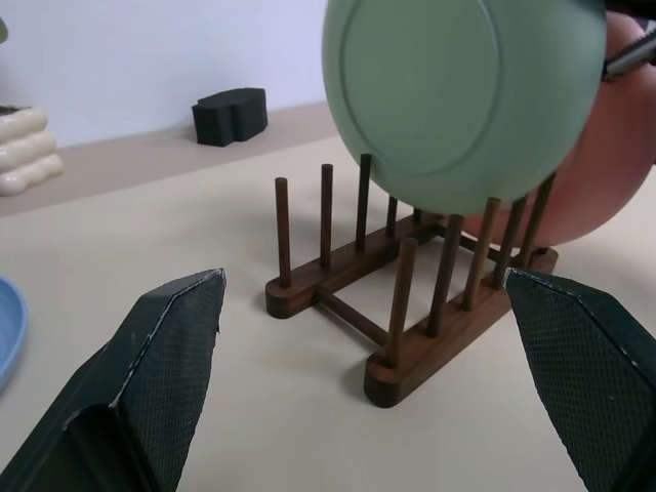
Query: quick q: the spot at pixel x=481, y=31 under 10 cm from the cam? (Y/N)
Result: N.
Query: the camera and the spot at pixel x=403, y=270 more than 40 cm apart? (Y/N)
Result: N.
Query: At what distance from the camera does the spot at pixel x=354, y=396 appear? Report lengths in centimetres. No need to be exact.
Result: 22 cm.
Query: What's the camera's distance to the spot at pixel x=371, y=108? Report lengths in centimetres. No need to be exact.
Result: 28 cm.
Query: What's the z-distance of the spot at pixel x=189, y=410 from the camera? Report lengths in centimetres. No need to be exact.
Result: 8 cm.
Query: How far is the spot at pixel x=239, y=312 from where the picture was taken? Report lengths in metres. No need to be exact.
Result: 0.27 m.
